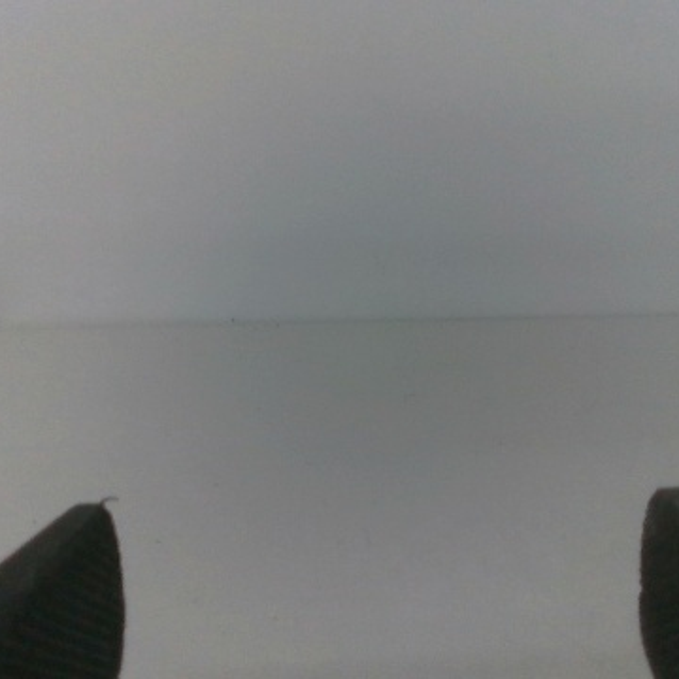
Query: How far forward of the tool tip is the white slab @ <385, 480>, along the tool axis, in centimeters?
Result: 30.8
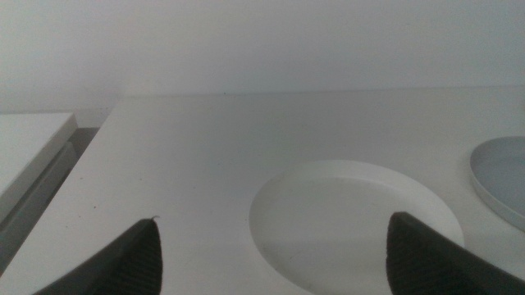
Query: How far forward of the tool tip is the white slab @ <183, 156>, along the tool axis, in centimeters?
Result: 34.1
